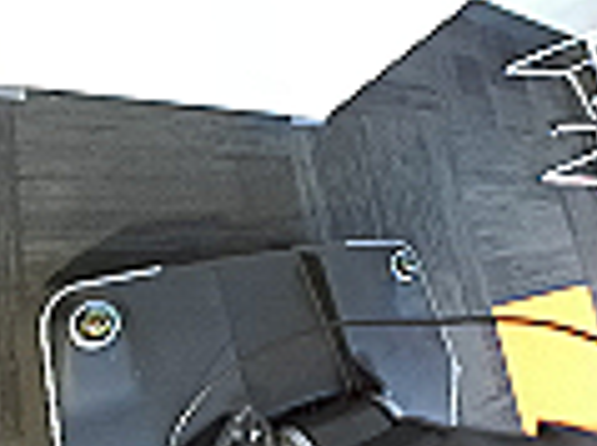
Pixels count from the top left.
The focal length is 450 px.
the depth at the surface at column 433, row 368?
About 0.79 m.
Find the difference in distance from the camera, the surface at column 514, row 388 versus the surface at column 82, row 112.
About 0.43 m.
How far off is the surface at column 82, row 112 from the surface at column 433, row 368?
About 0.82 m.
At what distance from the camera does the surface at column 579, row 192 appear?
About 1.90 m.
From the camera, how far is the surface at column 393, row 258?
About 0.84 m.
